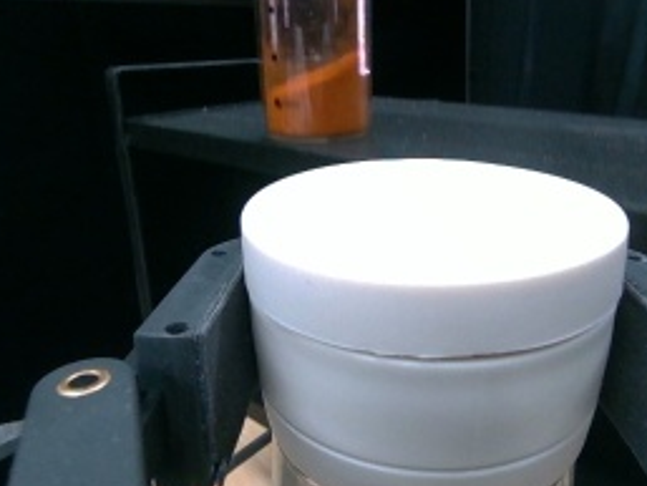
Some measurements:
Input: What's the distance from my viewpoint to the surface at (x=308, y=391)? Use centimeters. Format: JSON
Output: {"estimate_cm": 7.1}
Input: What's the distance from my viewpoint to the white lid at (x=434, y=323)? Use centimeters. Format: JSON
Output: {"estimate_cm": 6.0}
Input: What's the distance from my viewpoint to the surface at (x=388, y=33)? Use centimeters. Format: JSON
Output: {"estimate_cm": 130.3}
